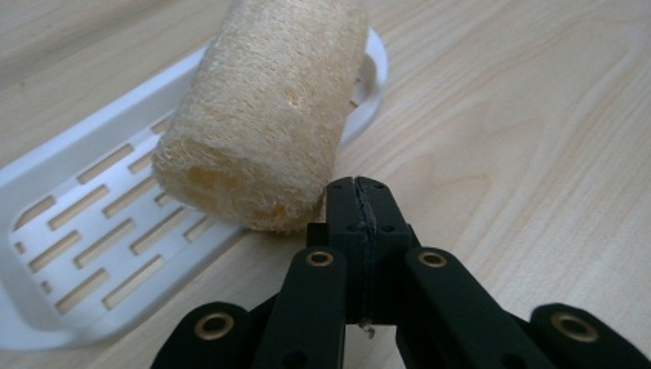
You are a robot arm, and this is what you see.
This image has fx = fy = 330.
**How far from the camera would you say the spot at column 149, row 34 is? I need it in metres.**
Roughly 0.155 metres

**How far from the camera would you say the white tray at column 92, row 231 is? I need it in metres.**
Roughly 0.116 metres

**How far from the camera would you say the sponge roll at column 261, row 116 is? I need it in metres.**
Roughly 0.091 metres

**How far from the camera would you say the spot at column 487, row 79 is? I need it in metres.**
Roughly 0.154 metres

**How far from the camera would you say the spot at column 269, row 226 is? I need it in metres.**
Roughly 0.111 metres

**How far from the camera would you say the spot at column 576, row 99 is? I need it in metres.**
Roughly 0.152 metres

